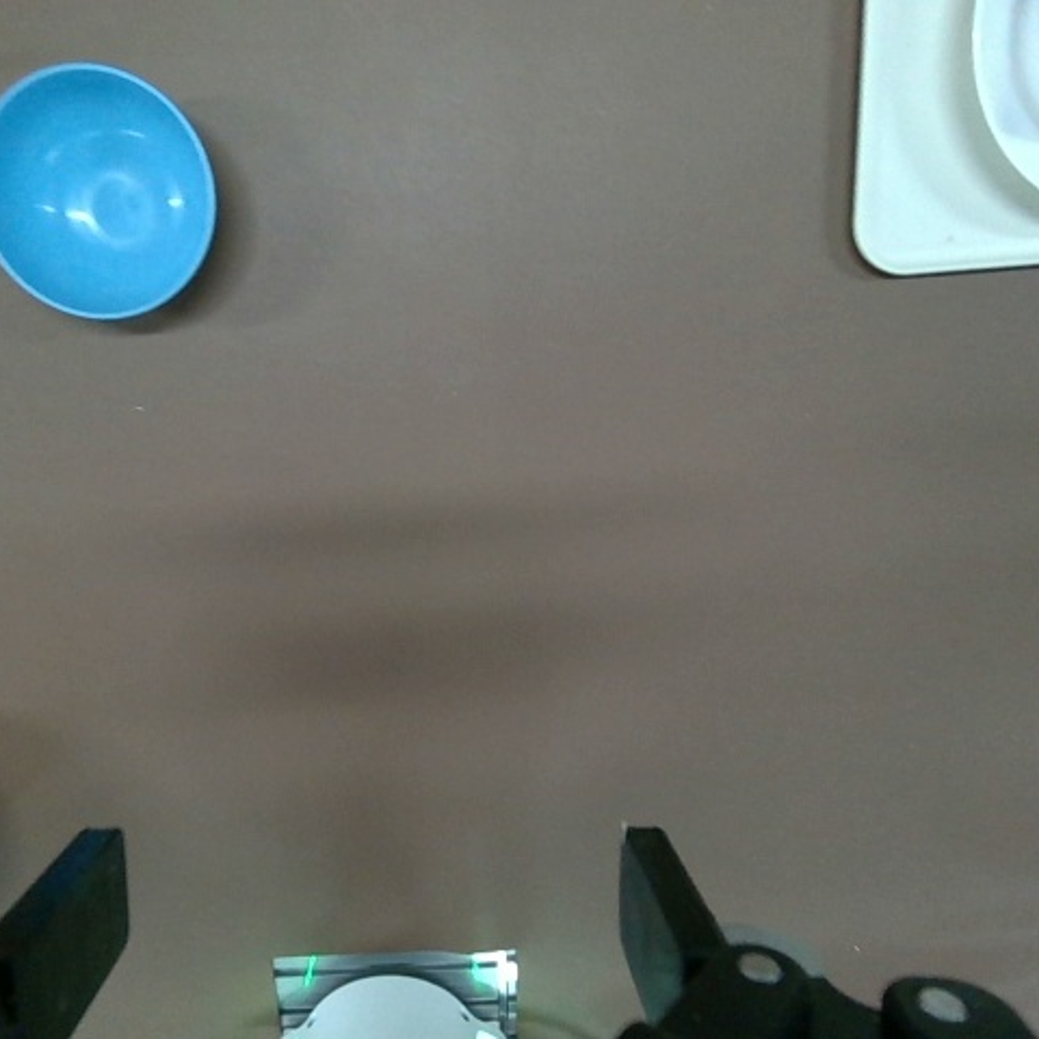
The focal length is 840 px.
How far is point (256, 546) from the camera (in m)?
0.572
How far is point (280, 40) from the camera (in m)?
0.491
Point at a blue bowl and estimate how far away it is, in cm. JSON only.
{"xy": [91, 185], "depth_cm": 49.7}
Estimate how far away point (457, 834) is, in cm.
63.3
